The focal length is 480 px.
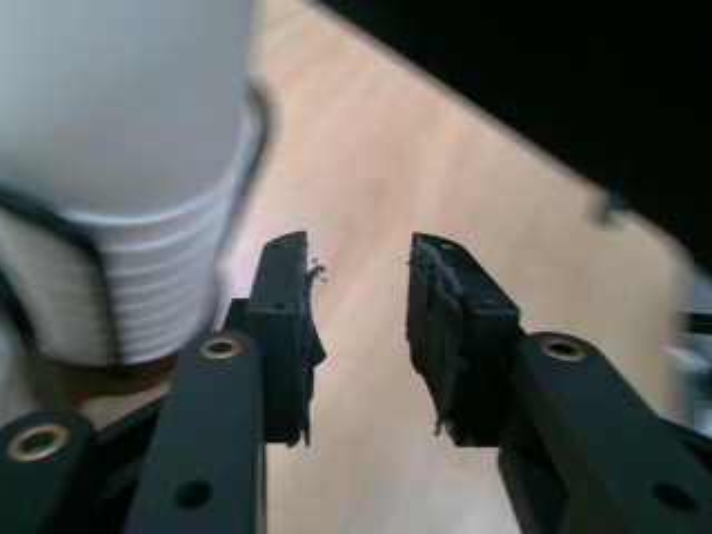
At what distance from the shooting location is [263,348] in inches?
3.07

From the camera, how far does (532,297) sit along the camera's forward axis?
0.355 meters

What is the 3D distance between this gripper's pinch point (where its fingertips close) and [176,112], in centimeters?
5.8

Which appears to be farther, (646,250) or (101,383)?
(646,250)

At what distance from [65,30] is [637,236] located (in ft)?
1.529

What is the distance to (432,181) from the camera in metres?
0.380

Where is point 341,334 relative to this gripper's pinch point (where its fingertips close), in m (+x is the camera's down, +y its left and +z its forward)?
(0.037, 0.008, 0.167)

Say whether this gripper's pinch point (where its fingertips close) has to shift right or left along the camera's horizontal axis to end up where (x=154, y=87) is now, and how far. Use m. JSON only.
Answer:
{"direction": "left", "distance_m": 0.044}

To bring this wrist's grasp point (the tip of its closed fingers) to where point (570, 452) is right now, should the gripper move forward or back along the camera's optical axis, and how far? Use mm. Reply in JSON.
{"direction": "back", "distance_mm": 53}

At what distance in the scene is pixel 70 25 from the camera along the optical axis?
0.287 feet

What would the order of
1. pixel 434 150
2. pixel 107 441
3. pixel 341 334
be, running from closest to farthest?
pixel 107 441 → pixel 341 334 → pixel 434 150

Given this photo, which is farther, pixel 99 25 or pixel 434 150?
pixel 434 150

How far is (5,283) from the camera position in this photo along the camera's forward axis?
10.7 cm

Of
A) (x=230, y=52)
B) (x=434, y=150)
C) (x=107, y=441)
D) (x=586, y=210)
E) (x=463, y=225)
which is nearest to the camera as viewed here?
(x=107, y=441)

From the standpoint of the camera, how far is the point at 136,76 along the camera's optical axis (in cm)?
9.9

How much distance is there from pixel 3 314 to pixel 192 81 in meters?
0.071

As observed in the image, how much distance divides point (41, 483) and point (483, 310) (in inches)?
2.53

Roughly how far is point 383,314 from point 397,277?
0.102 feet

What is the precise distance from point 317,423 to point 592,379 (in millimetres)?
195

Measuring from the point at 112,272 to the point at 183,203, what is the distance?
0.112 ft

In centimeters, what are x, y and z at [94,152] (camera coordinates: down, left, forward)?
(-2.7, 6.2, 10.9)

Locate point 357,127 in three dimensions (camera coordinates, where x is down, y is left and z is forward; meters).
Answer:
(-0.109, 0.000, 0.381)

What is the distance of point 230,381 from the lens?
6.5 cm

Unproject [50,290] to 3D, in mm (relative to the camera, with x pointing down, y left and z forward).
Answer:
(8, 103, 153)

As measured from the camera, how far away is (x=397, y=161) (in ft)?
1.238

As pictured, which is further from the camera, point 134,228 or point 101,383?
point 101,383

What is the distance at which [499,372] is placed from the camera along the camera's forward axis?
0.268 feet
